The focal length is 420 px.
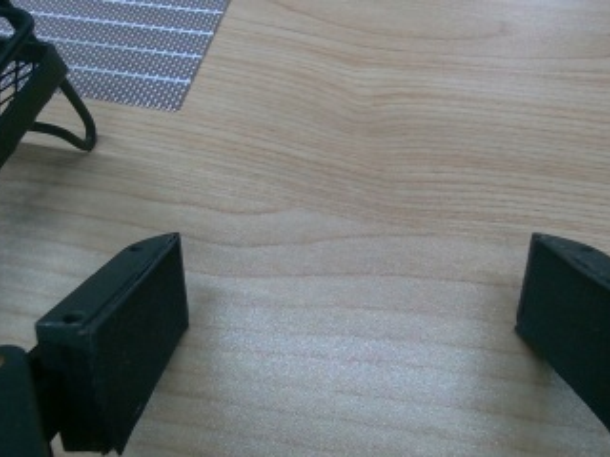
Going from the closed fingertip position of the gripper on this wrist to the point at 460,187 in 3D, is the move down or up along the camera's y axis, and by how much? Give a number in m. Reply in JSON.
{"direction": "up", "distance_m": 0.018}

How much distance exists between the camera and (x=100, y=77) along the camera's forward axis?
0.473 ft

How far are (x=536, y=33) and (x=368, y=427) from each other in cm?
15.0

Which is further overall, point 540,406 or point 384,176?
point 384,176

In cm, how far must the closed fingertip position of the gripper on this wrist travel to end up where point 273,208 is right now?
2.5

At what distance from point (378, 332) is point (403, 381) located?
0.041 feet

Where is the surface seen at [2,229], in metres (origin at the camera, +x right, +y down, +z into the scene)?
(-0.084, 0.000, 0.116)

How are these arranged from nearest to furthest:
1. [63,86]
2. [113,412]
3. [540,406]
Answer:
[113,412] < [540,406] < [63,86]

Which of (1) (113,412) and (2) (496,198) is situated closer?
(1) (113,412)

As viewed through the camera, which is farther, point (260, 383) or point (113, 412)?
point (260, 383)

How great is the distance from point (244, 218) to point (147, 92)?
0.200 feet

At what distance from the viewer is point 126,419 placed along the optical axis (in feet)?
0.22

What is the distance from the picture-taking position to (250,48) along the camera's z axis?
0.15 meters

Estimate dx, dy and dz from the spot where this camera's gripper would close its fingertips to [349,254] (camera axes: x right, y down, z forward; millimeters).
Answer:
(0, 0, -2)

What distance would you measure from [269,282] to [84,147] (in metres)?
0.07

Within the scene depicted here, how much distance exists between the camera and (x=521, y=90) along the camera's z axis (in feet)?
0.45

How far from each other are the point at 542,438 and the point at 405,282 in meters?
0.04

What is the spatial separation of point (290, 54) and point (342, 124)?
3.7 centimetres

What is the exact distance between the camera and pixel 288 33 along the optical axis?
153 millimetres

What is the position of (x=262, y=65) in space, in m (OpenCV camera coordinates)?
(-0.015, -0.057, 0.145)

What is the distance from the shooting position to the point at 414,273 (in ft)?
0.35

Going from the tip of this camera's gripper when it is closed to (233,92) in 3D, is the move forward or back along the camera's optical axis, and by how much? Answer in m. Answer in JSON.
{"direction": "forward", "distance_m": 0.027}

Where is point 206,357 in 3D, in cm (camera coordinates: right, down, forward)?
(-2.3, 3.0, 9.8)

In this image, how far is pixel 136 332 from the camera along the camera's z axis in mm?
68

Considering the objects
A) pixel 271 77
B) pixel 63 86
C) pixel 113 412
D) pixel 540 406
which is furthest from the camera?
pixel 271 77

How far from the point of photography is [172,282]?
0.08m

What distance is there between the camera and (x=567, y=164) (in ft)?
0.40
